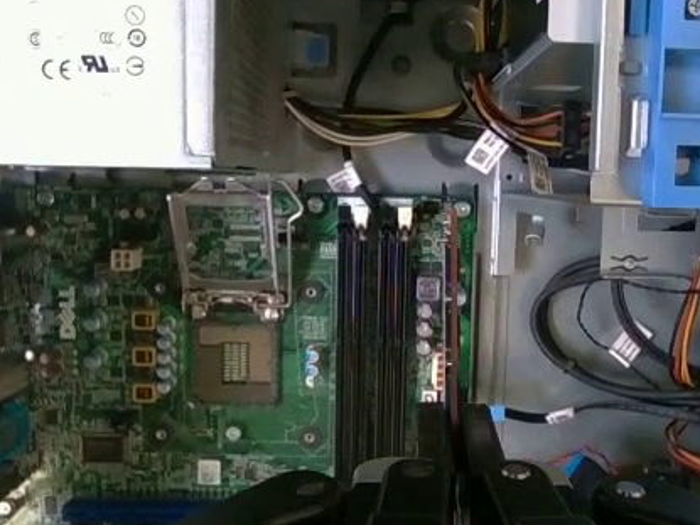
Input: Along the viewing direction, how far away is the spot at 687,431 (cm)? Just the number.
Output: 34.2
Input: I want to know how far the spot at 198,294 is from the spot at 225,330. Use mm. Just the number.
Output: 22
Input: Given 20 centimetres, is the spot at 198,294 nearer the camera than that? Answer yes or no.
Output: No
